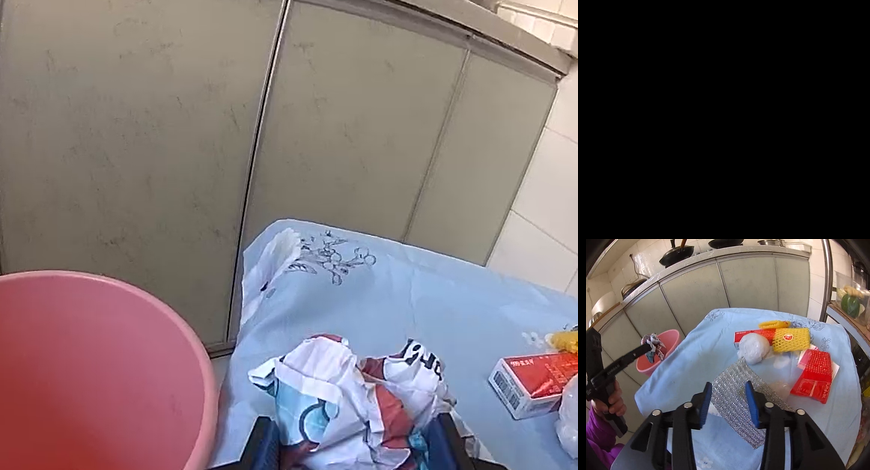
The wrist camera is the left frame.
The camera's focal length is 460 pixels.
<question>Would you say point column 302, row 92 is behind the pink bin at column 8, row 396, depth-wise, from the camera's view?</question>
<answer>Yes</answer>
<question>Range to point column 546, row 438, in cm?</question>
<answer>I'd say 24.9 centimetres.</answer>
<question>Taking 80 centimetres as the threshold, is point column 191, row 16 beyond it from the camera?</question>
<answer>No</answer>
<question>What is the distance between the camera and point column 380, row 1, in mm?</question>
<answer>About 662 millimetres from the camera.</answer>
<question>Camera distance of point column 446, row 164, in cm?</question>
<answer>Point column 446, row 164 sits about 93.0 centimetres away.</answer>
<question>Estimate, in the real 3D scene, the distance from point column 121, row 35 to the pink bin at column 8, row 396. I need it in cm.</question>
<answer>That's roughly 43.5 centimetres.</answer>
